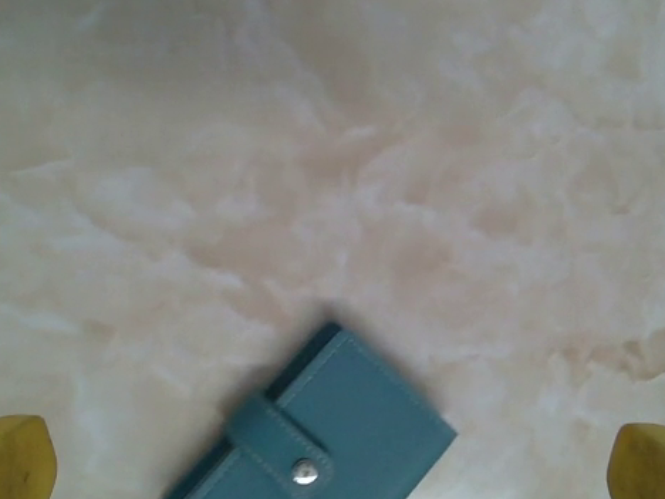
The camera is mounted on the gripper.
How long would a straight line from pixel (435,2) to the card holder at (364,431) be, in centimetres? Close to 19.0 centimetres.
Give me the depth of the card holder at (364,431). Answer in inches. Around 8.9 inches.
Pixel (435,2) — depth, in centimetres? That's 25.1 centimetres.
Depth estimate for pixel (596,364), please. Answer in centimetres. It's roughly 27.8 centimetres from the lens.
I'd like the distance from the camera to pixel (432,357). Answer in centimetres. About 25.5 centimetres.
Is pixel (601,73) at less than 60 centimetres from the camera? yes
